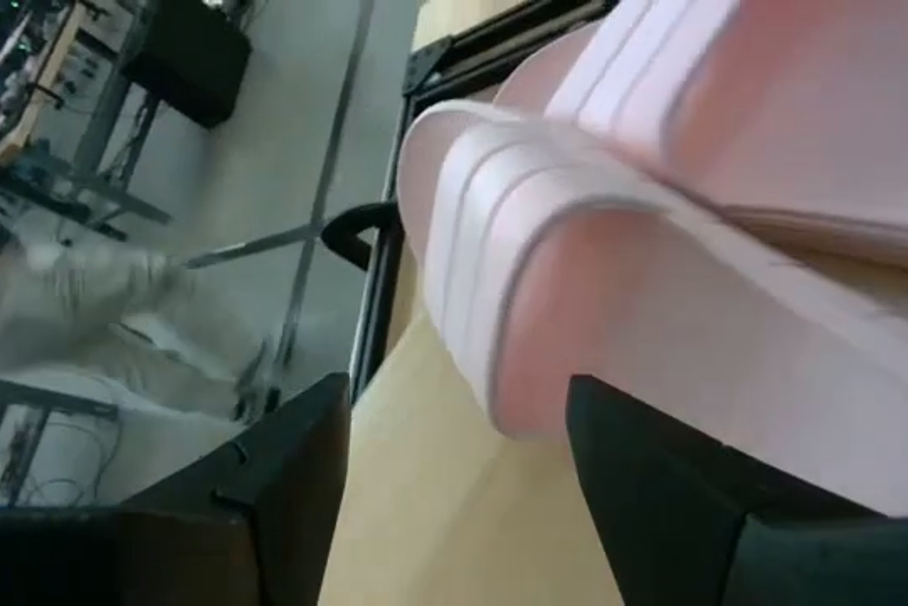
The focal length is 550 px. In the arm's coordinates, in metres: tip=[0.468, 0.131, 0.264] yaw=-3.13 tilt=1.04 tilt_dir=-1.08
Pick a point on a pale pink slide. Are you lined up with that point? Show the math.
Pale pink slide: pixel (774, 101)
Where the gripper would land if lowered vertically: (667, 497)
Offset right in the image ≈ 0.074 m
Offset up in the image ≈ 0.117 m
Image right, in the arm's axes = (cos(yaw), sin(yaw)) = (cos(-3.13), sin(-3.13)) = (-1.000, -0.012)
Image up, in the arm's axes = (-sin(yaw), cos(yaw)) = (0.012, -1.000)
Move = offset right × image right + offset up × image up = 0.074 × (-1.000, -0.012) + 0.117 × (0.012, -1.000) = (-0.073, -0.118) m
New position = tip + move = (0.468, 0.131) + (-0.073, -0.118) = (0.395, 0.013) m
Length of the move = √((-0.073)² + (-0.118)²) = 0.139 m
Lined up (within 0.02 m)? 0.139 ≥ 0.02, so no
